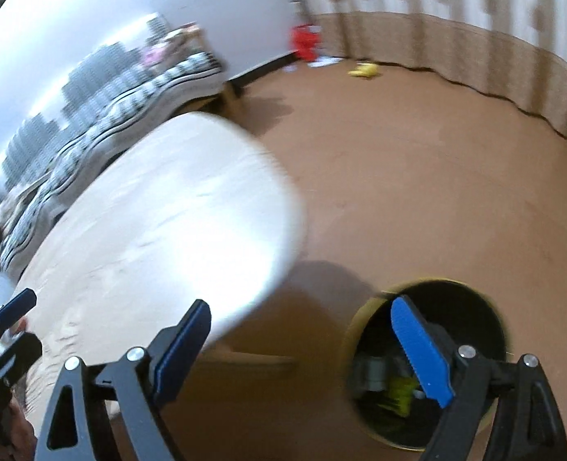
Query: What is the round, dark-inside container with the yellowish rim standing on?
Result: It is standing on the brown floor.
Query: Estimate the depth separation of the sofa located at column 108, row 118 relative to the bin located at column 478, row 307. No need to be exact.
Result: 60 cm
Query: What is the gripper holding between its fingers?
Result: The gripper isn't holding anything.
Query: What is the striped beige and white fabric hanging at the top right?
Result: It looks like a curtain.
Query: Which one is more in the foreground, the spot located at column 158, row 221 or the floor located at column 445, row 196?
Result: The spot located at column 158, row 221
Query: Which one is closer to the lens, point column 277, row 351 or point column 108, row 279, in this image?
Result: Point column 108, row 279
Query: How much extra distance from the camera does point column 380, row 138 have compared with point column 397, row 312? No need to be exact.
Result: 80 cm
